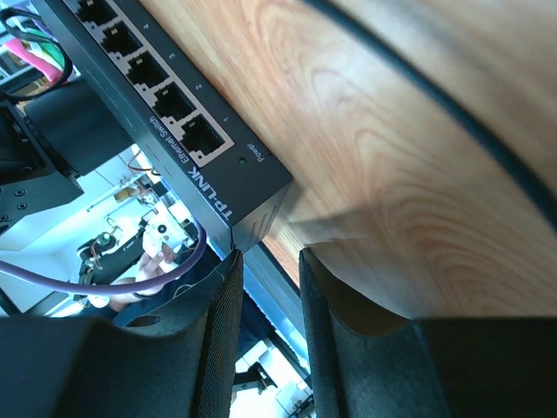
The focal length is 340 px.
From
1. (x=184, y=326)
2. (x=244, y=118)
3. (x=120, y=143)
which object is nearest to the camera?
(x=184, y=326)

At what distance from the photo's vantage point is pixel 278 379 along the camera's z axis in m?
0.996

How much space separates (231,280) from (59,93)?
22.5 cm

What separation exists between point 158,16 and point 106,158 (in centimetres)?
18.2

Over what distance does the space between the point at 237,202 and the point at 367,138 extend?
5.0cm

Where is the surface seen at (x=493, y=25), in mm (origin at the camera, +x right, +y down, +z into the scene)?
(22, -18, 33)

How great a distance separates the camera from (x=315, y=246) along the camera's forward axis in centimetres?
13.4

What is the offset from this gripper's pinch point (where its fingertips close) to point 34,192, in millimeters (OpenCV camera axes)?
(-164, -31, 79)

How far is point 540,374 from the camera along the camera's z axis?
0.031m

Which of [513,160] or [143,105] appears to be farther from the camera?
[143,105]

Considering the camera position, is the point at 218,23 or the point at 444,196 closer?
the point at 444,196

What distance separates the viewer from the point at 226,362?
9.1cm

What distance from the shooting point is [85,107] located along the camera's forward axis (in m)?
0.242

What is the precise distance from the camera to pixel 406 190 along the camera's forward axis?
0.204ft

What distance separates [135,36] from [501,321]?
4.96 inches

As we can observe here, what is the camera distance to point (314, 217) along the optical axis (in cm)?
11.3

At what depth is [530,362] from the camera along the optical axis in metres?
0.031

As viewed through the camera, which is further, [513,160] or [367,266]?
[367,266]

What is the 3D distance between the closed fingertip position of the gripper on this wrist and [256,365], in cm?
97.2

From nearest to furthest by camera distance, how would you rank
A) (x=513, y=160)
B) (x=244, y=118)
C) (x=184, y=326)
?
(x=513, y=160), (x=184, y=326), (x=244, y=118)

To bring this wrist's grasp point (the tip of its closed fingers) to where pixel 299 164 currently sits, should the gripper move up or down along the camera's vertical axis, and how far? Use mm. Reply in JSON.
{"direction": "up", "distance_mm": 32}

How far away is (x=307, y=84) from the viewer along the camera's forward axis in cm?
6.6

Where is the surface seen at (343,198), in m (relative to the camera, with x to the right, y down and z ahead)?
(0.018, -0.002, 0.086)

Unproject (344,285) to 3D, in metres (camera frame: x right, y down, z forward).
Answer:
(0.020, 0.022, 0.098)

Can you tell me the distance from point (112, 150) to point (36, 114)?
55mm

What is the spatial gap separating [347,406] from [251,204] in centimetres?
5.8

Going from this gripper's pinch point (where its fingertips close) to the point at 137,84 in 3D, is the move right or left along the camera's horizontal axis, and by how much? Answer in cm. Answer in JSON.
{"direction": "left", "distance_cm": 4.4}
